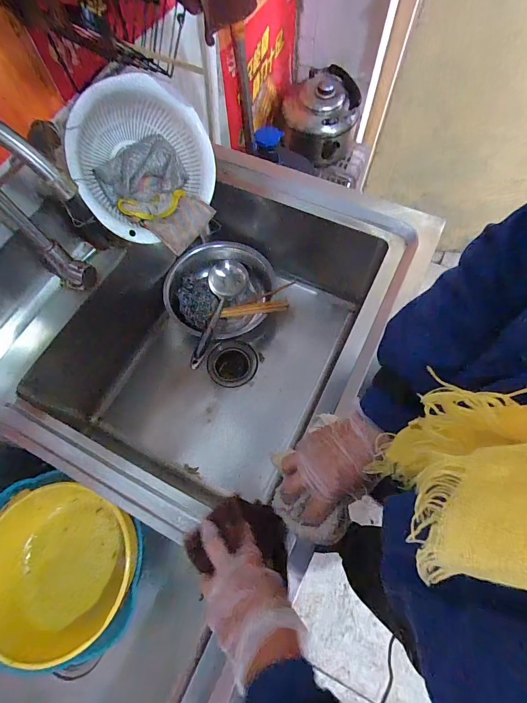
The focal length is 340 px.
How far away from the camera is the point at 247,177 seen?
2.071ft

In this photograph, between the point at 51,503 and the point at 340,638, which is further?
the point at 340,638

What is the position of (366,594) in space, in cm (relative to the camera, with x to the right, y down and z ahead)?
(17.9, 42.1, 59.7)

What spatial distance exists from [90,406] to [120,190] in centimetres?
39.9

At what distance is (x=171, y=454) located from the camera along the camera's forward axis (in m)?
0.656

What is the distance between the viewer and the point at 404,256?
56.3cm

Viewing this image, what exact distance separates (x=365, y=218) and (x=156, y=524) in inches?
22.20

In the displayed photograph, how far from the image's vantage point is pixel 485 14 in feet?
2.333

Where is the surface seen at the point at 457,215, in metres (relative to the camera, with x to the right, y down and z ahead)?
(0.638, -0.448, 1.132)

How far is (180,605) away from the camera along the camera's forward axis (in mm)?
630

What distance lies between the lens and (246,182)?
62.8cm

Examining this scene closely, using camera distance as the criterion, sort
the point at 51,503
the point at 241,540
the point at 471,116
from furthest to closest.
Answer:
the point at 471,116 > the point at 51,503 > the point at 241,540

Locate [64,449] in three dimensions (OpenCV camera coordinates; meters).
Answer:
(-0.268, 0.132, 0.464)

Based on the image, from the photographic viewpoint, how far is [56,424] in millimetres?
478

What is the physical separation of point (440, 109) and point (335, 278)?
0.581 meters

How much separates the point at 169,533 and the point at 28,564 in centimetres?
23.8

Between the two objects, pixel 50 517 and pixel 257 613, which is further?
pixel 50 517

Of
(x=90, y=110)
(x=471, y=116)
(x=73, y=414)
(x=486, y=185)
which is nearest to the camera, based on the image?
(x=90, y=110)

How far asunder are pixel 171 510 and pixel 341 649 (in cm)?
90.0

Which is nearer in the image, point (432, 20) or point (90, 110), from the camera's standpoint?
point (90, 110)

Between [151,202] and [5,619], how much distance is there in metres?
0.632

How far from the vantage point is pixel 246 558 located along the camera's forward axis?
357 mm

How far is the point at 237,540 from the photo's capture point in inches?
15.15
